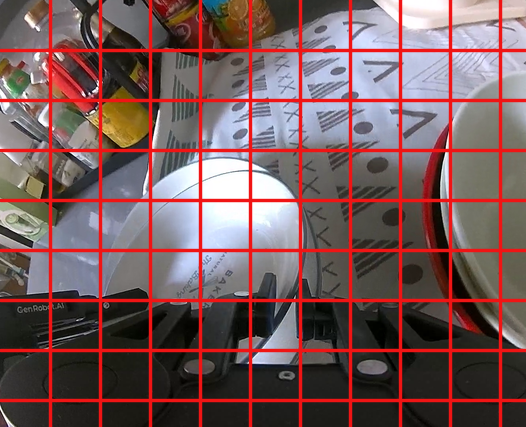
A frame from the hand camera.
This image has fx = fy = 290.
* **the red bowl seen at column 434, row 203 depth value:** 123 mm
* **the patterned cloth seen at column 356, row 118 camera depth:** 254 mm
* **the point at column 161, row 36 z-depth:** 407 mm
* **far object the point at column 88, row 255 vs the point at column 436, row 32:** the point at column 88, row 255
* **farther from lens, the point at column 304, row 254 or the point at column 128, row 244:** the point at column 128, row 244
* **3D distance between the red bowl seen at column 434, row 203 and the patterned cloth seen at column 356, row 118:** 156 mm
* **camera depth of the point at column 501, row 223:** 144 mm
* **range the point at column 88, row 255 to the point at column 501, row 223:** 452 mm
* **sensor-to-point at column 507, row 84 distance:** 104 mm
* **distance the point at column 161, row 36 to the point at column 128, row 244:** 377 mm
